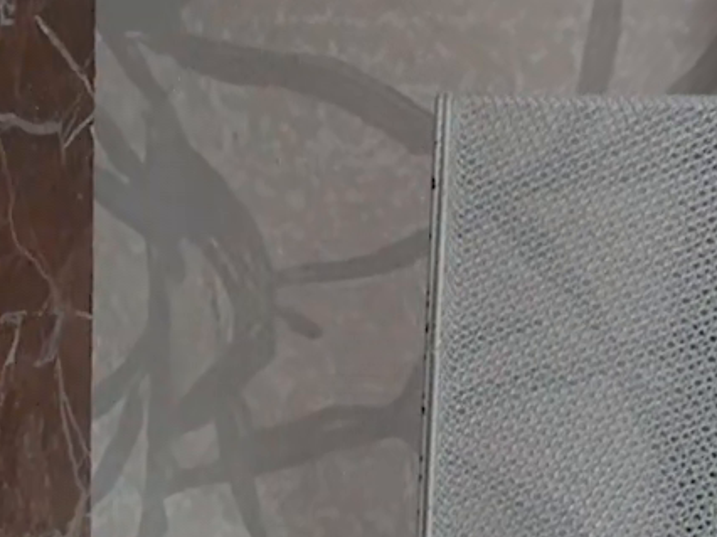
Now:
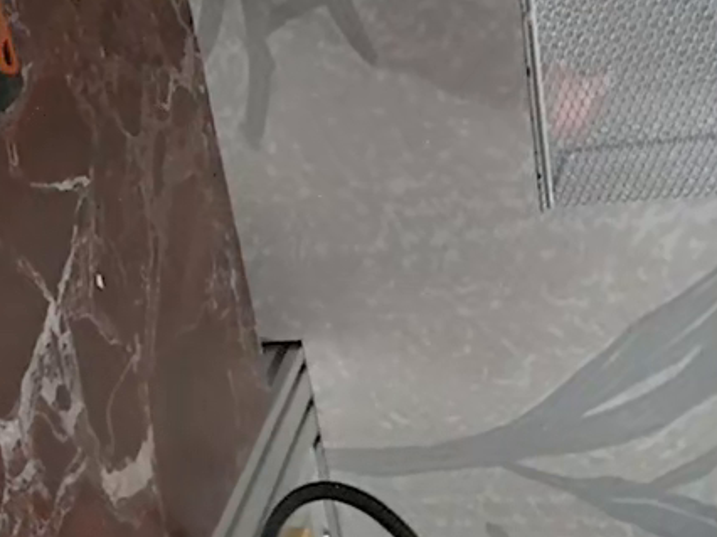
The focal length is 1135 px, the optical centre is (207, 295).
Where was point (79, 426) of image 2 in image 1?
out of view
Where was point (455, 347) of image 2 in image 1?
out of view
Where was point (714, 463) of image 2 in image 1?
out of view
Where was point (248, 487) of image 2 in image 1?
out of view
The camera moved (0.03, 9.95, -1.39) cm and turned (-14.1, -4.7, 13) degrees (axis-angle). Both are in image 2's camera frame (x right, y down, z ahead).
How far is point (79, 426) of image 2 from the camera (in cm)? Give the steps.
Same point in image 1: out of view, so can't triangulate
Depth by eye ≈ 52.3 cm
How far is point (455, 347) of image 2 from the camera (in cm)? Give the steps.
Same point in image 1: out of view, so can't triangulate
Depth by eye ≈ 81.8 cm
